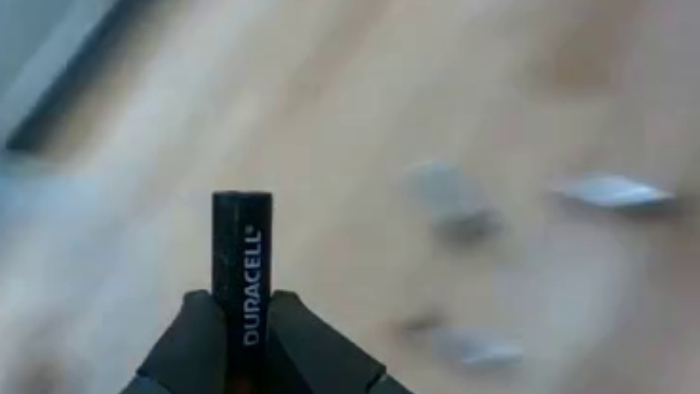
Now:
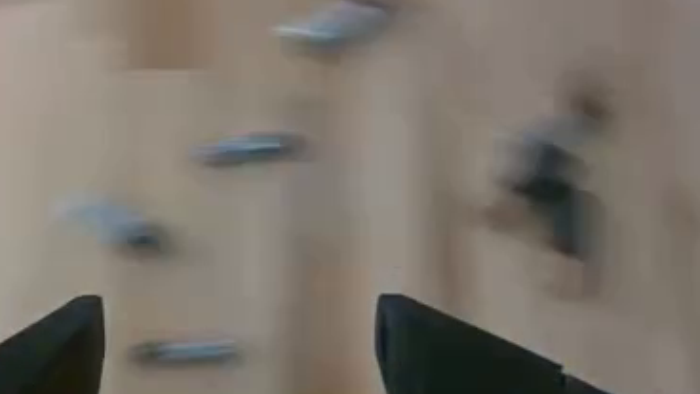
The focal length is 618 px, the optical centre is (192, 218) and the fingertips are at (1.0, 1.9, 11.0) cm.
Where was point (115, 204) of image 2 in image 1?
[459, 187]
